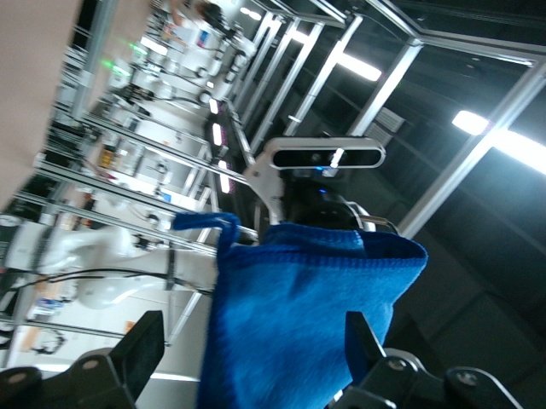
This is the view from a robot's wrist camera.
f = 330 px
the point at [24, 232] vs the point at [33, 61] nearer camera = the point at [24, 232]
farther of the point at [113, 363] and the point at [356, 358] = the point at [356, 358]
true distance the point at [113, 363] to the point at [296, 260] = 10 centimeters
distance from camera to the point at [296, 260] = 18 centimeters
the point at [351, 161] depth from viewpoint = 33 centimeters
